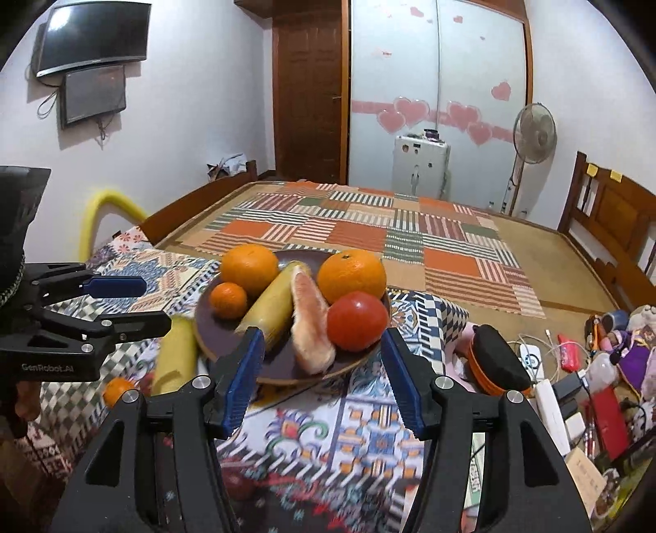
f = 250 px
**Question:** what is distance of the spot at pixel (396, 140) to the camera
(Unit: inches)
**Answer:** about 58.0 inches

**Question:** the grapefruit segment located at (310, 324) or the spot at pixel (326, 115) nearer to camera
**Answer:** the grapefruit segment located at (310, 324)

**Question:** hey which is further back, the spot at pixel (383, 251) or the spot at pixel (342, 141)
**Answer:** the spot at pixel (342, 141)

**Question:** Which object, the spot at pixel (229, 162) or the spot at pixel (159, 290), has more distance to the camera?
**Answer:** the spot at pixel (229, 162)

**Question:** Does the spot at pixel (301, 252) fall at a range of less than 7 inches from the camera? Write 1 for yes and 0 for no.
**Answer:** 0

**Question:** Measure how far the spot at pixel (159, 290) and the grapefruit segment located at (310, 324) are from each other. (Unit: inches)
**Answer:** about 9.5 inches

